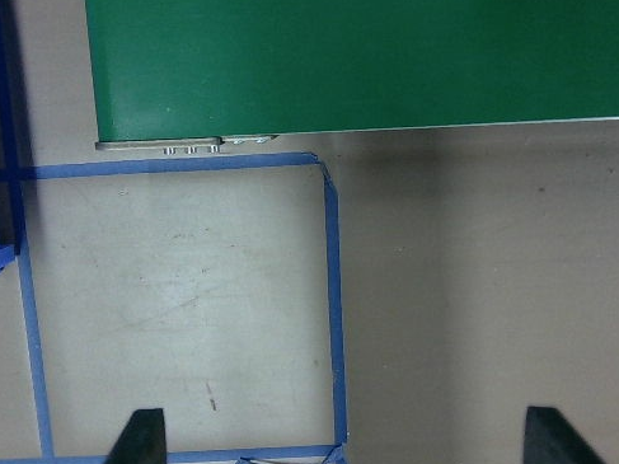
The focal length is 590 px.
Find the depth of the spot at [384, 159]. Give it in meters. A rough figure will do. about 0.44 meters
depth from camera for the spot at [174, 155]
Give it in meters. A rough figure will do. about 0.44 meters
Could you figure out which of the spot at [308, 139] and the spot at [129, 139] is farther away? the spot at [308, 139]
